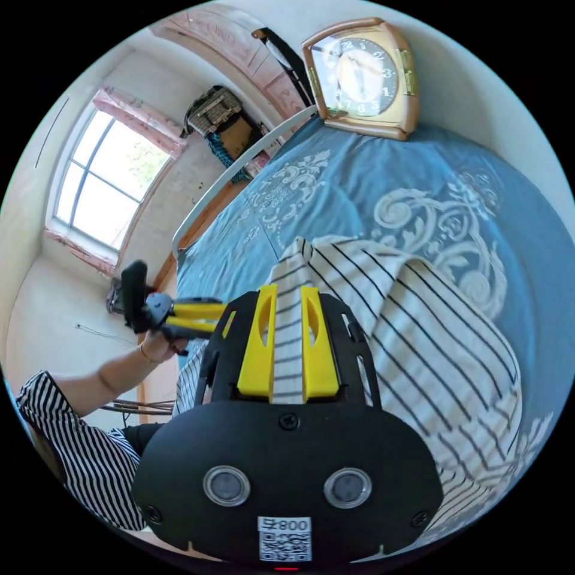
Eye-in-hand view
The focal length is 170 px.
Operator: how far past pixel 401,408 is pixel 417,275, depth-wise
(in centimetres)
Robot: 4.9
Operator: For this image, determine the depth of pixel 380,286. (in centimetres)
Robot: 24.7
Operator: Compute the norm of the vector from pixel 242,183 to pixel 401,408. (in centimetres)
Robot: 297.0
